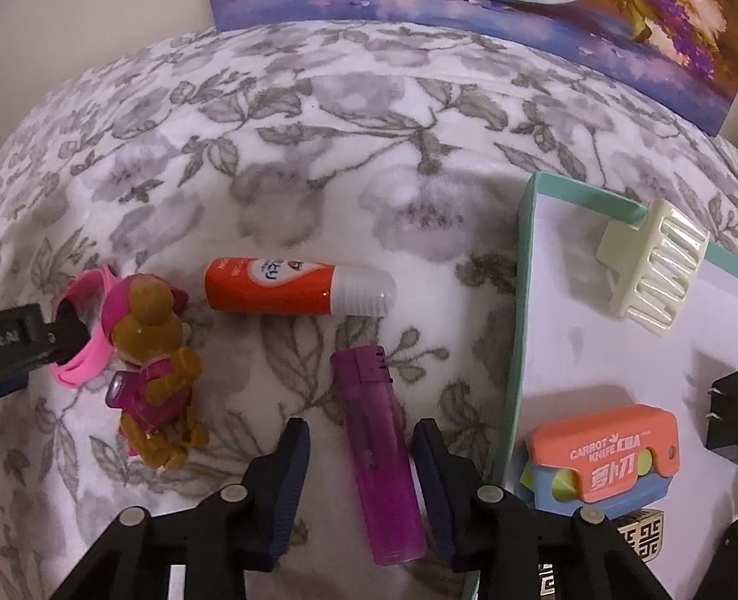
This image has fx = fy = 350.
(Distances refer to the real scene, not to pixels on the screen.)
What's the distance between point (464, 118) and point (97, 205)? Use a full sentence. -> The distance from point (464, 118) to point (97, 205) is 25.4 cm.
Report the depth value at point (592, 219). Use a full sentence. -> Point (592, 219) has a depth from the camera of 14.3 cm.
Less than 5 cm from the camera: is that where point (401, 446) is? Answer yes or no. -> no
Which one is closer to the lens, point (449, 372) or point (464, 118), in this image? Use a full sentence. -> In the comparison between point (449, 372) and point (464, 118), the closer to the camera is point (449, 372).
